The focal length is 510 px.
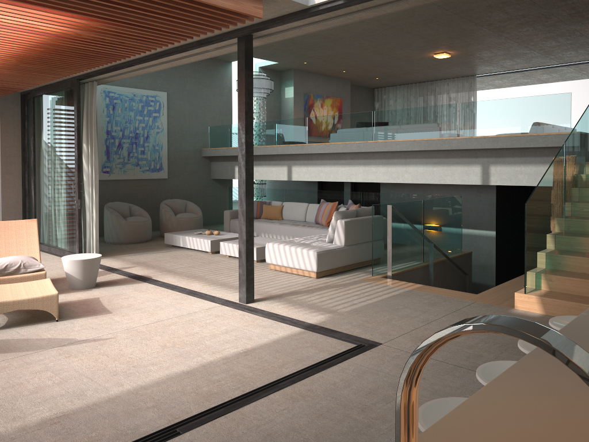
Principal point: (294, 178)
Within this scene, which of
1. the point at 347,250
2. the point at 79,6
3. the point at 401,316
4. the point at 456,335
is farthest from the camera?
the point at 347,250

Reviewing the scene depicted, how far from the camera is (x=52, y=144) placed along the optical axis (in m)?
8.82

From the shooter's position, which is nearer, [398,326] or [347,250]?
[398,326]

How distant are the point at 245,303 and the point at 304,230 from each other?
3777mm

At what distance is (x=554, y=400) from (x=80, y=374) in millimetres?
3423

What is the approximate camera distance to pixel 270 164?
11.6 metres

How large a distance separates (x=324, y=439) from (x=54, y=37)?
431cm

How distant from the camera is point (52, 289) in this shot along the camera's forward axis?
5.14 m

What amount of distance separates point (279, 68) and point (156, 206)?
5325mm

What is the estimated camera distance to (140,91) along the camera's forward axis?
38.0 feet

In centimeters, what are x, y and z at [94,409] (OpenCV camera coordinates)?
(-126, 145, 320)

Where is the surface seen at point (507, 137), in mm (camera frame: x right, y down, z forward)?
(3180, -614, 7605)

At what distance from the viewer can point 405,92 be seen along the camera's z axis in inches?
682

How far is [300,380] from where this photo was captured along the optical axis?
3.57 m

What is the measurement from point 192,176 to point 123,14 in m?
8.64

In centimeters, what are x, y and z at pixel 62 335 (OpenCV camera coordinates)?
(-210, 142, 460)

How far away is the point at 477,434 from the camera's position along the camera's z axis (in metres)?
1.14

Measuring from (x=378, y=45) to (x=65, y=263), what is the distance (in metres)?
8.38

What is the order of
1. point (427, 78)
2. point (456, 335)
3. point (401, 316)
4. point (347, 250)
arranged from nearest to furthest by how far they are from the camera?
1. point (456, 335)
2. point (401, 316)
3. point (347, 250)
4. point (427, 78)

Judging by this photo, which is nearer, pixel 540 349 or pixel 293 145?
pixel 540 349

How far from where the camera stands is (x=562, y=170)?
6109 mm

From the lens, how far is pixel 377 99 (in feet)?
59.6

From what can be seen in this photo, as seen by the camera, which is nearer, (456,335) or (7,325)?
(456,335)
